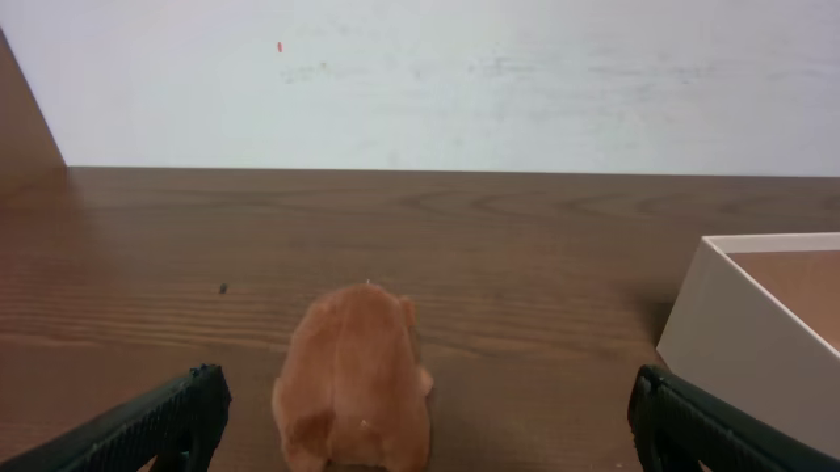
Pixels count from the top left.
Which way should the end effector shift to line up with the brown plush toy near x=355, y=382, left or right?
Left, no doubt.
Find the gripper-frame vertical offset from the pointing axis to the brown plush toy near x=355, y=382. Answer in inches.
Move 3.5 inches down.
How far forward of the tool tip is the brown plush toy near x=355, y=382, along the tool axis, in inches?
I'd say 3.5 inches.
